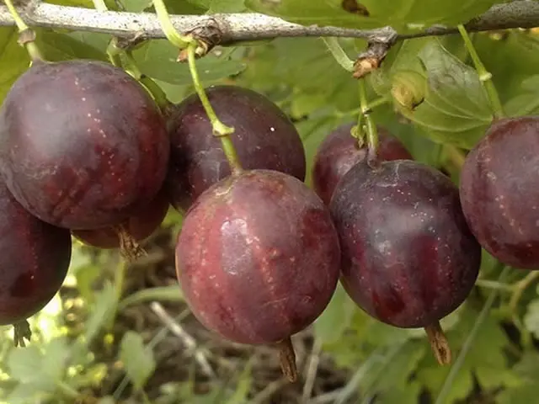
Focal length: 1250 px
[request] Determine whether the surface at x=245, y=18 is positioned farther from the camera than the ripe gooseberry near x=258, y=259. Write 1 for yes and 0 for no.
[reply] 1
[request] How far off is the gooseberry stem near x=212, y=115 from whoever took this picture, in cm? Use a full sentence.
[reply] The gooseberry stem near x=212, y=115 is at a depth of 15.2cm.
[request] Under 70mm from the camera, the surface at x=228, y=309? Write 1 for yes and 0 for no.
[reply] 0
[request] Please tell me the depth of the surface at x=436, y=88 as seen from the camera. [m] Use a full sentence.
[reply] The camera is separated from the surface at x=436, y=88 by 0.173m.
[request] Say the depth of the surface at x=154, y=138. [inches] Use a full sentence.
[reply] Seen from the camera, the surface at x=154, y=138 lies at a depth of 6.0in.
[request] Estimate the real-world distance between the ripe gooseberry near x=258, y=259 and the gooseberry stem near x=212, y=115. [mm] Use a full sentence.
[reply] The gooseberry stem near x=212, y=115 lies at a distance from the ripe gooseberry near x=258, y=259 of about 20mm.
